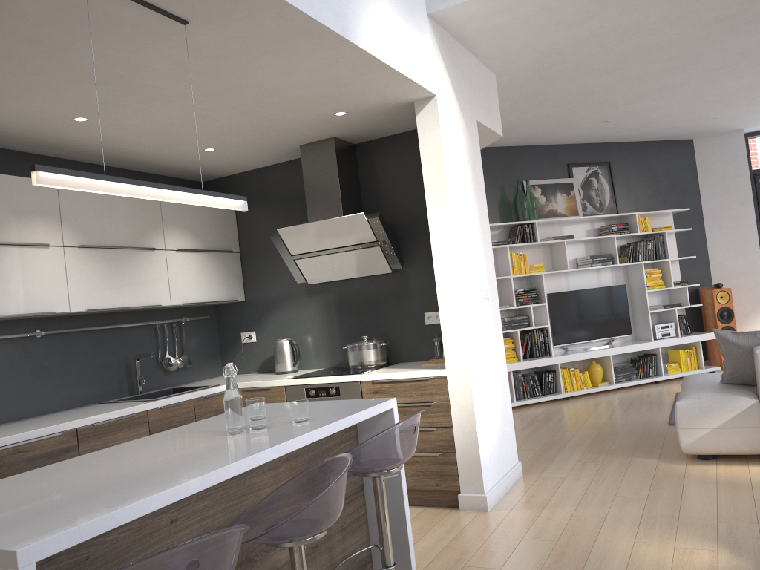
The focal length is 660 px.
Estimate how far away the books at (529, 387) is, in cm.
740.2
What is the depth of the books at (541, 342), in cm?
758.5
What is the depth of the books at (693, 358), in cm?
813.3
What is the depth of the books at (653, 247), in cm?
819.2
